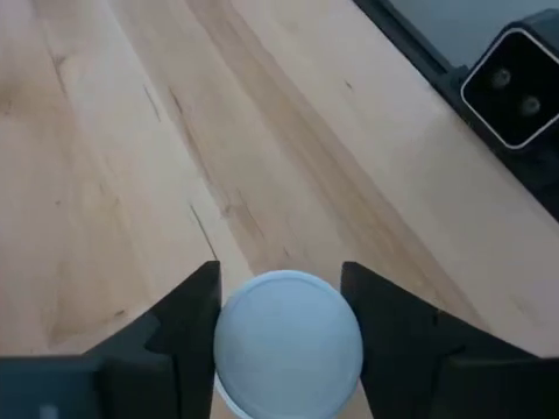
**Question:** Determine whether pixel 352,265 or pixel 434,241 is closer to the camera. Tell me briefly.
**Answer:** Looking at pixel 352,265 and pixel 434,241, what sits nearer the lens is pixel 352,265.

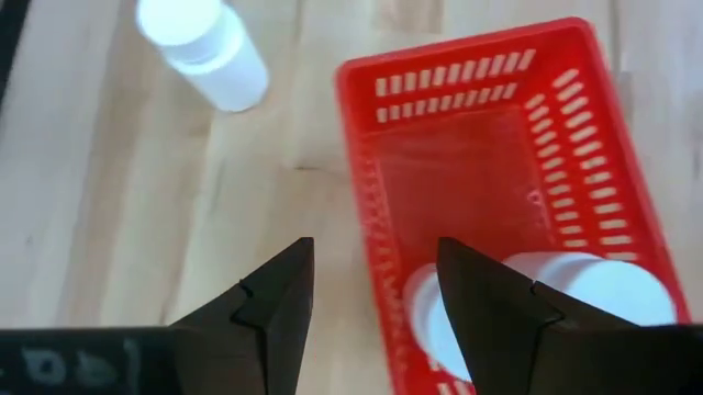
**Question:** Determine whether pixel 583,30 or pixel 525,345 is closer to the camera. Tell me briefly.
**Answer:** Looking at pixel 583,30 and pixel 525,345, what sits nearer the lens is pixel 525,345.

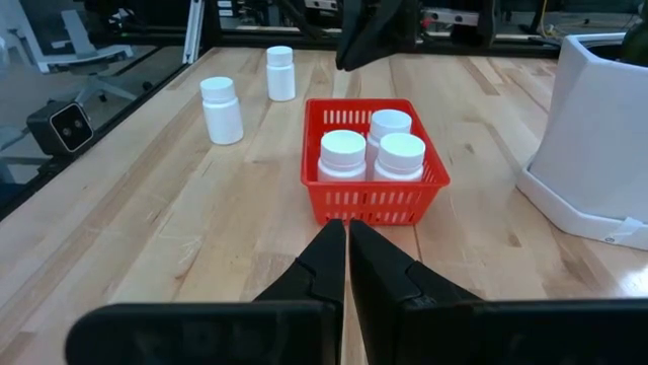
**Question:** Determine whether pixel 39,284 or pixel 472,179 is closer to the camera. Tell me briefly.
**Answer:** Looking at pixel 39,284 and pixel 472,179, what sits nearer the lens is pixel 39,284.

